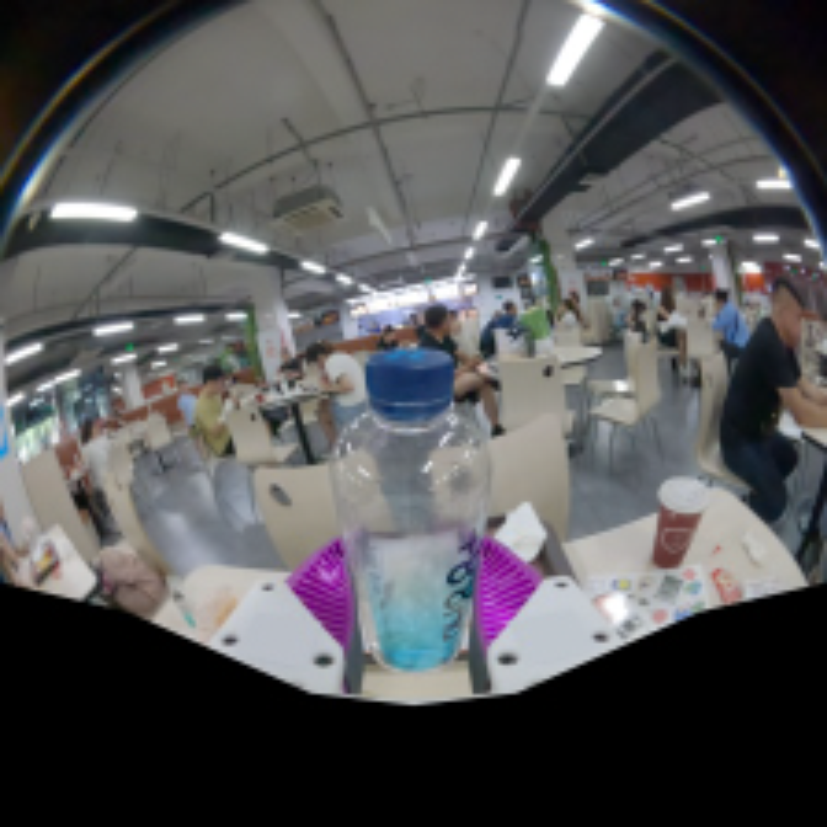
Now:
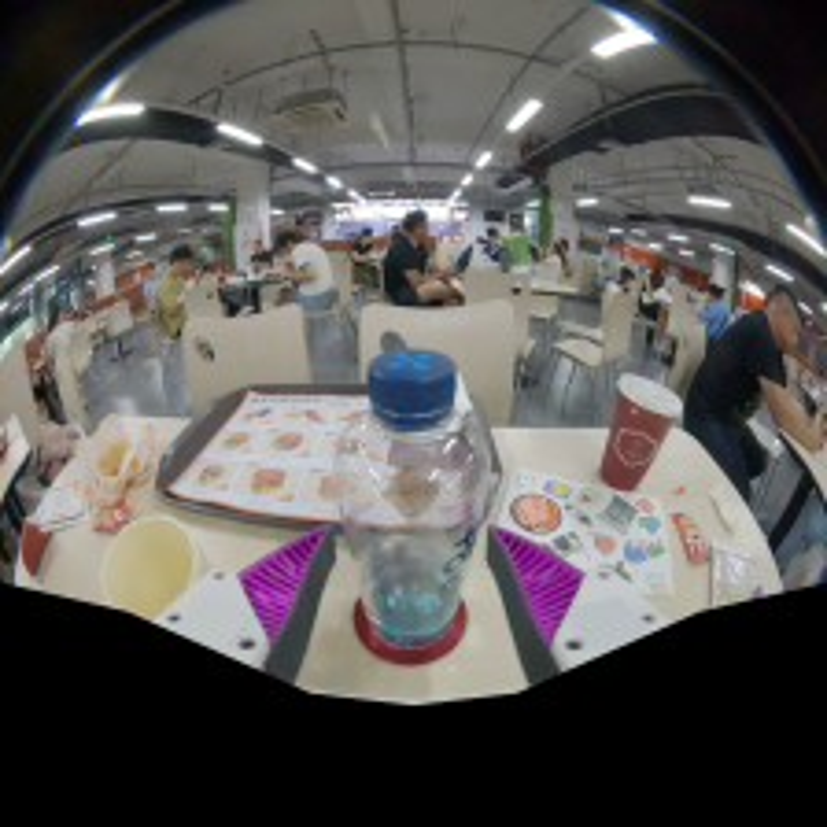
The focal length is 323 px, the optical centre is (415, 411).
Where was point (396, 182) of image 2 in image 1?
[403, 269]
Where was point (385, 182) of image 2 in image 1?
[392, 271]
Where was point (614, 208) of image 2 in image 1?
[609, 241]
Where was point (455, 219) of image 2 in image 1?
[467, 293]
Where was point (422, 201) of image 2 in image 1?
[431, 282]
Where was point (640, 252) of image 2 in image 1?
[644, 276]
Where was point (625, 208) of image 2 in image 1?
[619, 237]
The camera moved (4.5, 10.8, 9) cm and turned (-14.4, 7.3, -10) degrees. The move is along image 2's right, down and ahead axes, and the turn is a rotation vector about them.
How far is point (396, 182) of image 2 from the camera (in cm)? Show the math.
Same point in image 1: (403, 269)
Lens distortion: too large to triangulate
Depth by eye ≈ 594.9 cm
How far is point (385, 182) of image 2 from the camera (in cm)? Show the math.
Same point in image 1: (392, 271)
Lens distortion: too large to triangulate
Depth by eye ≈ 593.6 cm
